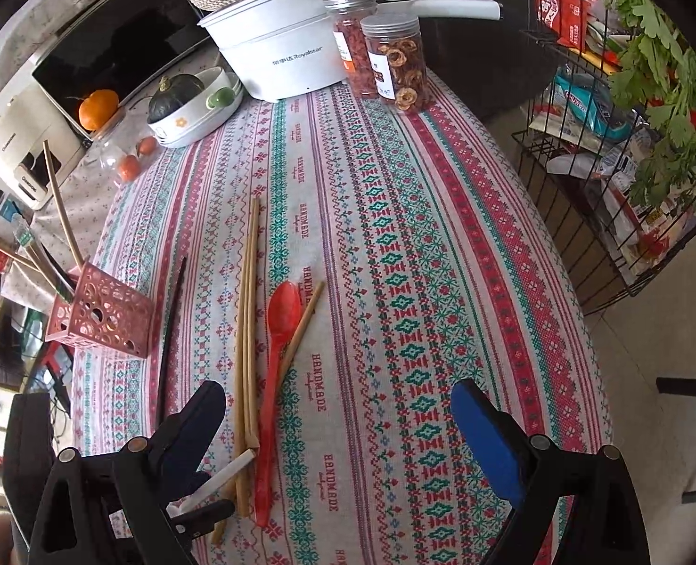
The distance between the lens and the red spoon @ <280, 318> is 0.209 m.
The distance from the camera to the worktop @ <430, 253> exceeds that to point <340, 535> by 0.075 m.
The picture puts point <401, 191> at a depth of 0.239 m.
The real-world distance between the red spoon @ <280, 318> and the worktop @ <430, 253> is approximately 0.121 m.
The distance separating point <331, 97> and point <460, 106> is roughly 0.167 m.
The distance from the camera to point <460, 106> is 0.274 m.
Between point <360, 513> and point <405, 242>, the more distant from the lens is point <405, 242>.
